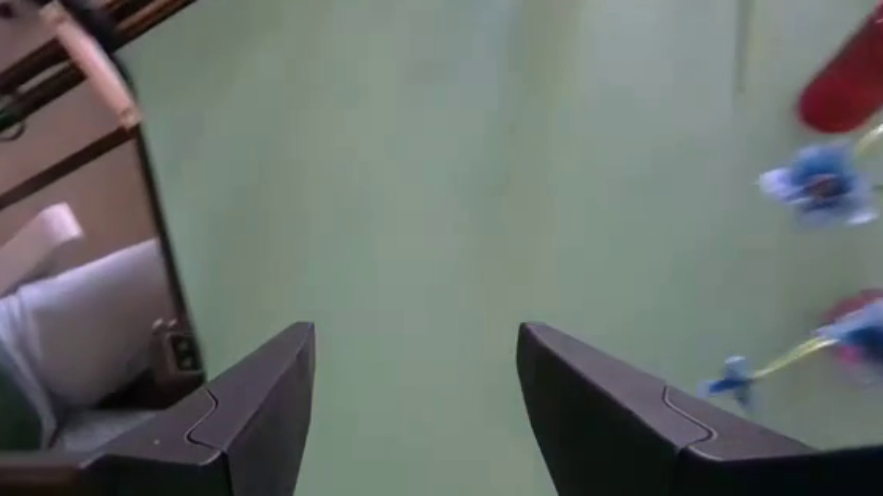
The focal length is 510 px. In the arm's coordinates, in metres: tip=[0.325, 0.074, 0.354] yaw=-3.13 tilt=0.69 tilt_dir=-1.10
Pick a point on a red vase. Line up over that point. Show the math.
Red vase: pixel (852, 79)
Where the gripper would land: (536, 382)
Error right in the picture ≈ 0.229 m
Error up in the picture ≈ 0.202 m
Picture right, in the arm's axes = (cos(yaw), sin(yaw)) = (cos(-3.13), sin(-3.13)) = (-1.000, -0.012)
Picture up, in the arm's axes = (-sin(yaw), cos(yaw)) = (0.012, -1.000)
Move = error right · picture right + error up · picture up = 0.229 · (-1.000, -0.012) + 0.202 · (0.012, -1.000) = (-0.227, -0.205) m
Goal = tip + move = (0.325, 0.074) + (-0.227, -0.205) = (0.098, -0.131) m
Length of the move = √((-0.227)² + (-0.205)²) = 0.306 m
Already lined up (within 0.02 m)? 0.306 ≥ 0.02, so no
